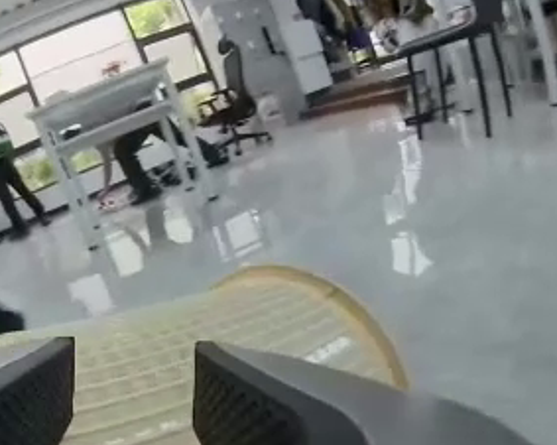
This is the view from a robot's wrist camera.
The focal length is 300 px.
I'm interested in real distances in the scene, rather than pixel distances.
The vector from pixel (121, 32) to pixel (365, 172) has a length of 13.5 feet.
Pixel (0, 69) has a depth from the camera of 8.3 feet.
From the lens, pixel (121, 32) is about 11.2 feet away.
